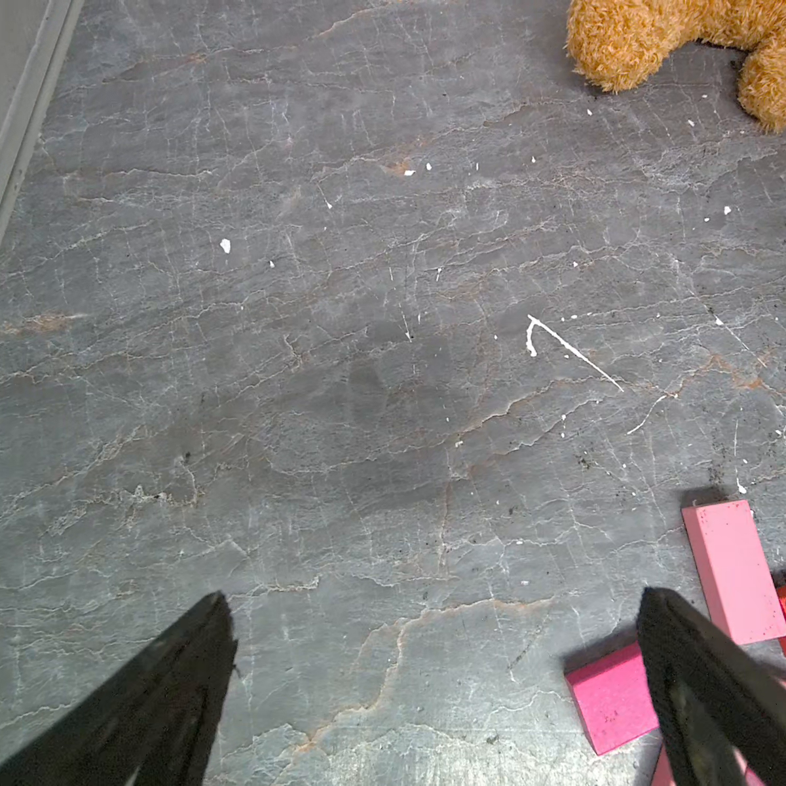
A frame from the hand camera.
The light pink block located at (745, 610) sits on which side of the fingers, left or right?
Pretty sure it's right.
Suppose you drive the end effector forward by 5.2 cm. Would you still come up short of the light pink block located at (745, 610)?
Yes.
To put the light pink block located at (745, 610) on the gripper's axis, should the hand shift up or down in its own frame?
It's down in the gripper's frame.
